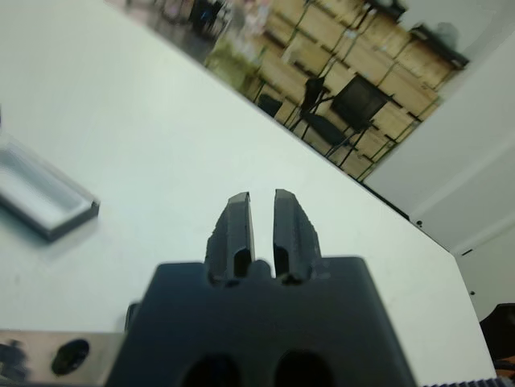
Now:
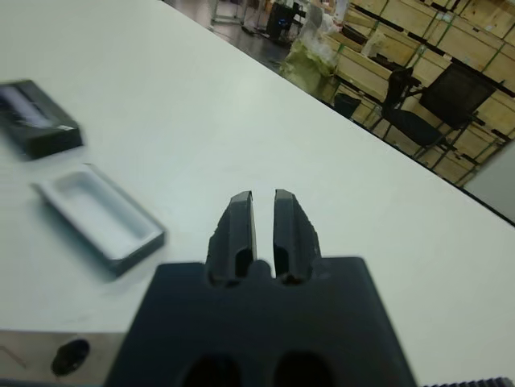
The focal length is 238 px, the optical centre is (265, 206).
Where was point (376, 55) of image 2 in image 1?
[295, 62]
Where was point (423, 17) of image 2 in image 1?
[334, 32]
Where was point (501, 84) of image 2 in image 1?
[391, 97]
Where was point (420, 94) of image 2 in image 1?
[330, 101]
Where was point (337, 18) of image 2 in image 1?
[259, 21]
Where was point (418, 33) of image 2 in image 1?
[329, 46]
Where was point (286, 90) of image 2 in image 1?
[210, 84]
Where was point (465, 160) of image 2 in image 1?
[364, 160]
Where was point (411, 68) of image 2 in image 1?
[323, 78]
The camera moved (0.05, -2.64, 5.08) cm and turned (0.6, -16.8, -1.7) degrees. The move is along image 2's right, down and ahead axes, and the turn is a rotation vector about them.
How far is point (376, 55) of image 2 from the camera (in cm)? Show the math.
Match in image 1: (295, 62)
Lens distortion: small
With the camera's turn undone = (295, 62) rotated by (-0.6, 16.8, 1.7) degrees = (375, 55)
Disparity in x = 375 − 376 = -1 px, too small to triangulate
Estimated depth ≈ 240.7 cm
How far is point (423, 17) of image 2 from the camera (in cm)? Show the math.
Match in image 1: (334, 32)
Lens distortion: small
With the camera's turn undone = (334, 32) rotated by (-0.6, 16.8, 1.7) degrees = (425, 14)
Disparity in y = 14 − 17 = -3 px, too small to triangulate
Estimated depth ≈ 213.7 cm
